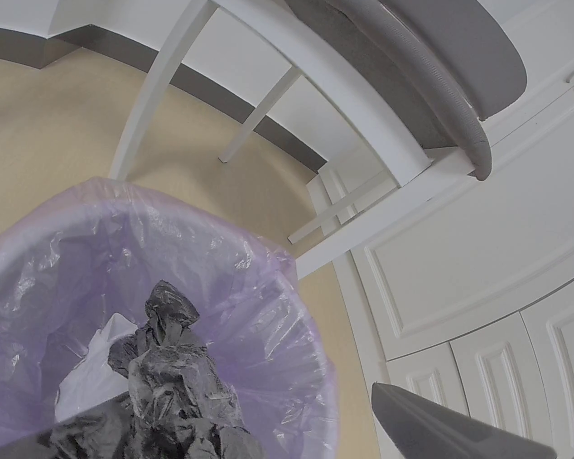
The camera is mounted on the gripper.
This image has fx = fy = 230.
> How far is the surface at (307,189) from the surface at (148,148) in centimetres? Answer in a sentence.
The actual distance between the surface at (307,189) and the surface at (148,148) is close to 70.8 centimeters.
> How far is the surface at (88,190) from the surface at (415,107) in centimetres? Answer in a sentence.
The actual distance between the surface at (88,190) and the surface at (415,107) is close to 26.5 centimeters.
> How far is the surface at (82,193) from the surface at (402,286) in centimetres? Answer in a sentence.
The actual distance between the surface at (82,193) and the surface at (402,286) is close to 70.3 centimeters.
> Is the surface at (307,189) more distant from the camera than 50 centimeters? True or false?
true
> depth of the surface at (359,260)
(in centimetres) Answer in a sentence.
In this image, the depth of the surface at (359,260) is roughly 75.4 centimeters.
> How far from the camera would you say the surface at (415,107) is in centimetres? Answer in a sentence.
The estimated depth of the surface at (415,107) from the camera is 20.2 centimeters.
